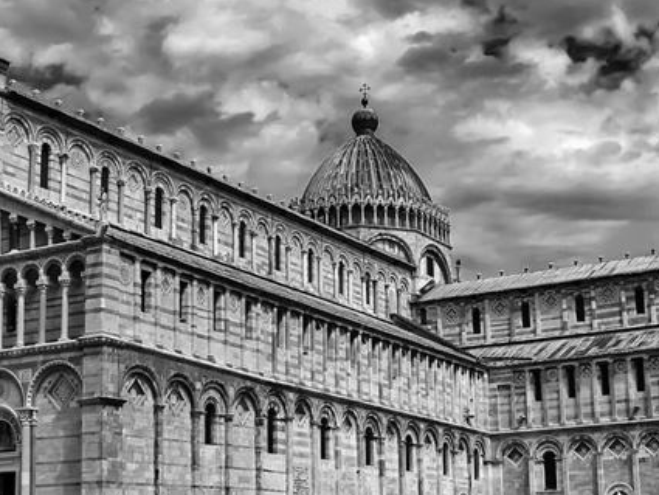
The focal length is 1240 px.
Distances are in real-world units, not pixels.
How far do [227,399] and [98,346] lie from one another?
8.58 metres

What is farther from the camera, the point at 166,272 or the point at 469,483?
the point at 469,483

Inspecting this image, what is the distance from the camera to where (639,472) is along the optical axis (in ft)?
241

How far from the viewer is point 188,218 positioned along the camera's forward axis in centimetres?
6325

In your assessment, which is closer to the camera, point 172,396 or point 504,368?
point 172,396

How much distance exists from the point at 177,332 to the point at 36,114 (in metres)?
12.3

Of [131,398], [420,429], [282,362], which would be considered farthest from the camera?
[420,429]

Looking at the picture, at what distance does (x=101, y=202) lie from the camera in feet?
171

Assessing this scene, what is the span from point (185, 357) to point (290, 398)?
897 cm

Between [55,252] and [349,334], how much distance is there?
20909mm

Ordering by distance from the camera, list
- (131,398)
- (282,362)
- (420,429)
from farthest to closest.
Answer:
(420,429) > (282,362) > (131,398)

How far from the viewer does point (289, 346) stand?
58945 mm

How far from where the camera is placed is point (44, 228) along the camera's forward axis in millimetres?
49197

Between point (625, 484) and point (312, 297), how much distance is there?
872 inches

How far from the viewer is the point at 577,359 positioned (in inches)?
3026

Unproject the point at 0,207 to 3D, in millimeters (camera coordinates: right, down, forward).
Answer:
(-13464, -1658, 50413)

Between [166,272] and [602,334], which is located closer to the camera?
[166,272]

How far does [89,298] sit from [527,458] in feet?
128

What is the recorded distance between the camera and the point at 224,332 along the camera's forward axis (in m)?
53.8

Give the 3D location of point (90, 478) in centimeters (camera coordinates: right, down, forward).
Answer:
(-878, 850, 4510)

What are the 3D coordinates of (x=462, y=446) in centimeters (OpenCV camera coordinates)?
(806, 1201, 7523)

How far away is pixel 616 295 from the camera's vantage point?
80.6m

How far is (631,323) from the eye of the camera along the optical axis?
261ft
